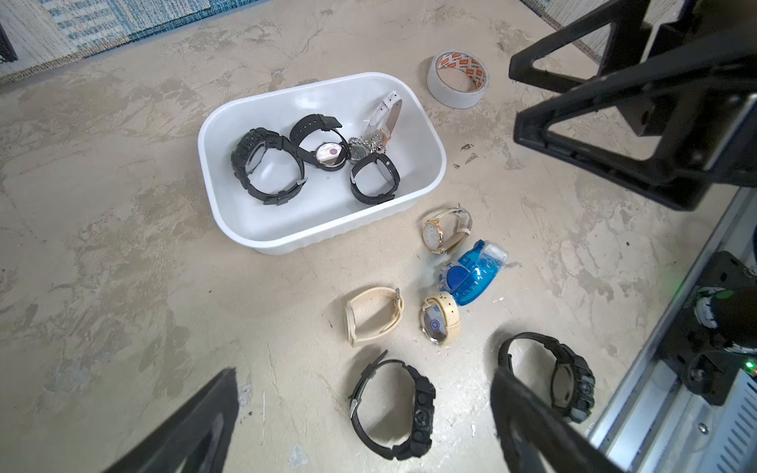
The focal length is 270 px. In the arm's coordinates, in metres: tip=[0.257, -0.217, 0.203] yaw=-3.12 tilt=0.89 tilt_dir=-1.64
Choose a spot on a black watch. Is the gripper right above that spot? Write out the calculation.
Black watch: pixel (377, 158)
Where the gripper would land: (345, 363)
Offset right in the image ≈ 0.032 m
Offset up in the image ≈ 0.214 m
Image right, in the arm's axes = (cos(yaw), sin(yaw)) = (cos(-3.12), sin(-3.12)) = (-1.000, -0.022)
Image up, in the arm's axes = (-sin(yaw), cos(yaw)) = (0.022, -1.000)
Move = offset right · image right + offset up · image up = 0.032 · (-1.000, -0.022) + 0.214 · (0.022, -1.000) = (-0.027, -0.215) m
Target = tip + move = (0.257, -0.217) + (-0.027, -0.215) = (0.230, -0.432) m
Distance to move = √((-0.027)² + (-0.215)²) = 0.217 m
Lined up (within 0.02 m)? 0.217 ≥ 0.02, so no
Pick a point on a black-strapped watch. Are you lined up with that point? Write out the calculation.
Black-strapped watch: pixel (416, 445)
Where the gripper would land: (345, 363)
Offset right in the image ≈ 0.057 m
Offset up in the image ≈ -0.055 m
Image right, in the arm's axes = (cos(yaw), sin(yaw)) = (cos(-3.12), sin(-3.12)) = (-1.000, -0.022)
Image up, in the arm's axes = (-sin(yaw), cos(yaw)) = (0.022, -1.000)
Move = offset right · image right + offset up · image up = 0.057 · (-1.000, -0.022) + (-0.055) · (0.022, -1.000) = (-0.058, 0.054) m
Target = tip + move = (0.257, -0.217) + (-0.058, 0.054) = (0.199, -0.163) m
Distance to move = √((-0.058)² + 0.054²) = 0.079 m
Lined up (within 0.02 m)? 0.079 ≥ 0.02, so no
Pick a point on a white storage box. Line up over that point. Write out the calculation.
White storage box: pixel (324, 211)
Where the gripper would land: (345, 363)
Offset right in the image ≈ -0.029 m
Offset up in the image ≈ 0.154 m
Image right, in the arm's axes = (cos(yaw), sin(yaw)) = (cos(-3.12), sin(-3.12)) = (-1.000, -0.022)
Image up, in the arm's axes = (-sin(yaw), cos(yaw)) = (0.022, -1.000)
Move = offset right · image right + offset up · image up = -0.029 · (-1.000, -0.022) + 0.154 · (0.022, -1.000) = (0.032, -0.153) m
Target = tip + move = (0.257, -0.217) + (0.032, -0.153) = (0.289, -0.370) m
Distance to move = √(0.032² + (-0.153)²) = 0.156 m
Lined up before the move (within 0.02 m)? 0.156 ≥ 0.02, so no
